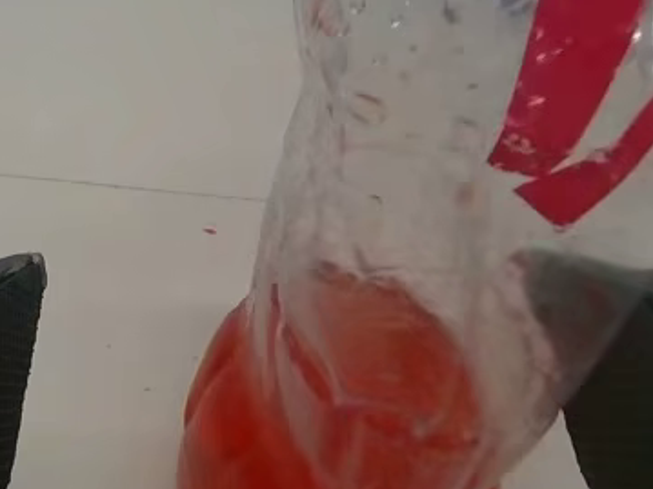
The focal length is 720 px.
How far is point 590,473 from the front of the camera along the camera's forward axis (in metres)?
0.092

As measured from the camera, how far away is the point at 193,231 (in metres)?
0.210

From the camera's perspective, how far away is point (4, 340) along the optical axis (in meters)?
0.080

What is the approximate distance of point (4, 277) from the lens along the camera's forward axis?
82 mm

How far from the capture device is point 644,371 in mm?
82

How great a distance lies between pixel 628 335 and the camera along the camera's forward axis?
84 millimetres

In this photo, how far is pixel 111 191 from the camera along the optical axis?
22.3 cm

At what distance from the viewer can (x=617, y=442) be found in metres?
0.086

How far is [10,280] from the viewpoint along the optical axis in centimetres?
8.2
